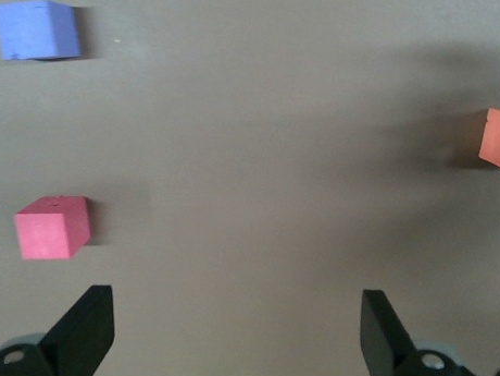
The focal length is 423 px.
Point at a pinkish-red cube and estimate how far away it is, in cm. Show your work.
Pixel: (50, 228)
Endpoints: (53, 196), (53, 258)
Size in pixels = 258 - 196 = 62 px
Actual size: about 8.0 cm
Depth = focal length * actual size / size in pixels = 423 * 8.0 / 62 = 54.6 cm
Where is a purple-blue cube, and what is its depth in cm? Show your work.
Pixel: (36, 30)
Endpoints: (33, 0), (39, 61)
Size in pixels = sqrt((39 - 33)^2 + (61 - 0)^2) = 61 px
Actual size: about 6.3 cm
Depth = focal length * actual size / size in pixels = 423 * 6.3 / 61 = 43.7 cm
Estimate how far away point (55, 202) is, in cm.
53.5
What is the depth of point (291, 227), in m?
0.556
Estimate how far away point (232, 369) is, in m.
0.608
